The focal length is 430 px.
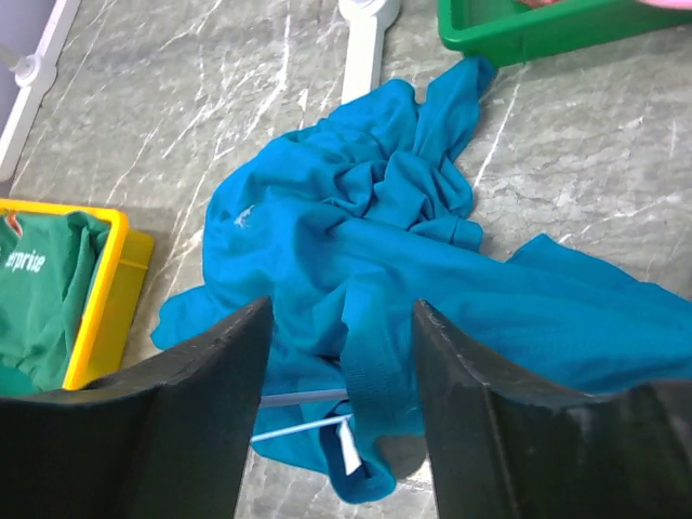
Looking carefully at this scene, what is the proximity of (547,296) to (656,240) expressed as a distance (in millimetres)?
106

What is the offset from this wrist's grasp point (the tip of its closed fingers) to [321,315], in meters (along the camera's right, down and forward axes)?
(-0.019, 0.024, 0.164)

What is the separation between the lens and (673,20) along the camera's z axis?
0.32 meters

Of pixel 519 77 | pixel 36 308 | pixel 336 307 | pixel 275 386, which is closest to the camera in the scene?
pixel 336 307

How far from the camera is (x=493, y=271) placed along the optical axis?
28.6 cm

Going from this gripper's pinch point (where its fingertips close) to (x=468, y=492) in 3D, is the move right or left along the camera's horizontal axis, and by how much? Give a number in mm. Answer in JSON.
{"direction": "right", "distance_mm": 26}

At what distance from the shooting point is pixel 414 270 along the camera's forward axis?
1.008ft

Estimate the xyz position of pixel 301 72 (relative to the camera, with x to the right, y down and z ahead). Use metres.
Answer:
(-0.059, -0.204, 0.468)

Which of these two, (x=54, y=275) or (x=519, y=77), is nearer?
(x=519, y=77)

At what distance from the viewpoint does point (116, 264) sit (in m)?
0.43

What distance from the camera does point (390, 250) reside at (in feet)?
1.06

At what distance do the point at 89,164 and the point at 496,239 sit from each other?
0.55 m

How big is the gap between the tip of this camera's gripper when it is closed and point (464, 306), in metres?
0.15

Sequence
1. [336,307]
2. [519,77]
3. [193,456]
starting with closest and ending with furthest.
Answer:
[193,456]
[336,307]
[519,77]

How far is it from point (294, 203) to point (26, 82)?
1.974 feet

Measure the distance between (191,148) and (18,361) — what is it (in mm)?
310

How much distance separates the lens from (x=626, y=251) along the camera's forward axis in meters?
0.31

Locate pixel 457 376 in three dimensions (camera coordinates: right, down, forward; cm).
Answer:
(2.1, 2.4, 8.5)

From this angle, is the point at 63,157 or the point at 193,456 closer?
the point at 193,456

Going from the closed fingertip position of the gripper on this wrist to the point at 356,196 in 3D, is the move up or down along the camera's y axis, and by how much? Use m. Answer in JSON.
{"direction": "up", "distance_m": 0.068}

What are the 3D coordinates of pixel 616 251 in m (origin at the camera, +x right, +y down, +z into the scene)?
(0.192, -0.004, 0.308)

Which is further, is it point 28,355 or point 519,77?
point 28,355

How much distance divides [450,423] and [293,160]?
299 mm

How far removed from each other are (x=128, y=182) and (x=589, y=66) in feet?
1.72

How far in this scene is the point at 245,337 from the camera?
4.65 inches

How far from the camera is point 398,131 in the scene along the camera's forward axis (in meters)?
0.36

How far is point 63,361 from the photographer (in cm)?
43.0
